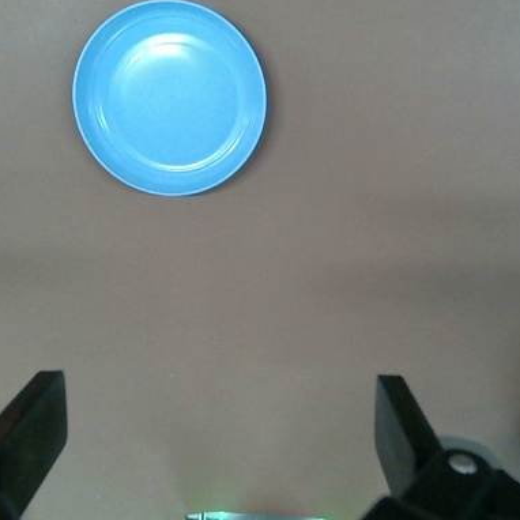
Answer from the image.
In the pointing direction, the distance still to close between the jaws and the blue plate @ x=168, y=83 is 40.6 cm.
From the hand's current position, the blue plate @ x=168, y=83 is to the left.
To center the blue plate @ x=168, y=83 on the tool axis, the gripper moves 8.2 cm left and 13.1 cm up.
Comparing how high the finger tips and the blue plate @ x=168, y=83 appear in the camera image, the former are lower.
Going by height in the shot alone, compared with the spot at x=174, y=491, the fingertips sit higher.
